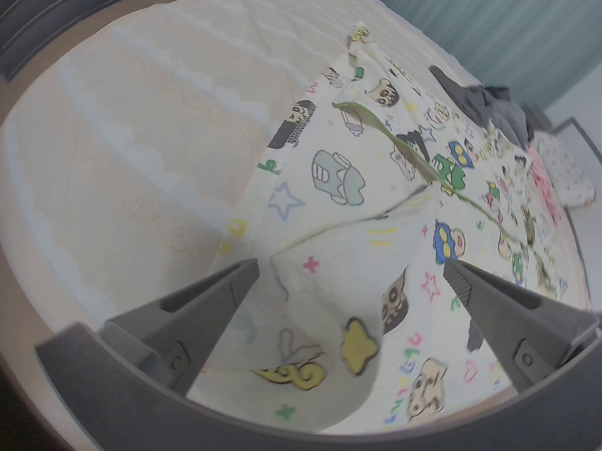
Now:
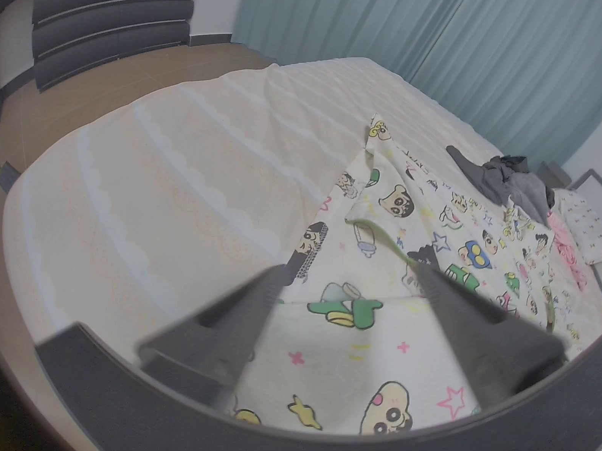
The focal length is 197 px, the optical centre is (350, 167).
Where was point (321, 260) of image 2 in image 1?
[311, 131]
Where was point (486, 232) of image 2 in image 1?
[467, 141]
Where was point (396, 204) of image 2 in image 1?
[381, 95]
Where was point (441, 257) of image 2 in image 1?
[428, 145]
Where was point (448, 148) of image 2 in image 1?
[431, 68]
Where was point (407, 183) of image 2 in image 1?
[391, 79]
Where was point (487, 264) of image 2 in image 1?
[470, 165]
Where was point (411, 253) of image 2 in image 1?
[400, 135]
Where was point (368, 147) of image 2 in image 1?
[351, 50]
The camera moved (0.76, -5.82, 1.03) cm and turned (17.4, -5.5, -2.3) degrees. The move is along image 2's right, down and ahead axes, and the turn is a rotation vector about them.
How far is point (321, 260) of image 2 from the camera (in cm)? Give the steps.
In image 1: (311, 131)
Lens distortion: too large to triangulate
Estimated depth ≈ 15.1 cm
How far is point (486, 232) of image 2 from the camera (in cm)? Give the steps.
In image 1: (467, 141)
Lens distortion: too large to triangulate
Estimated depth ≈ 29.2 cm
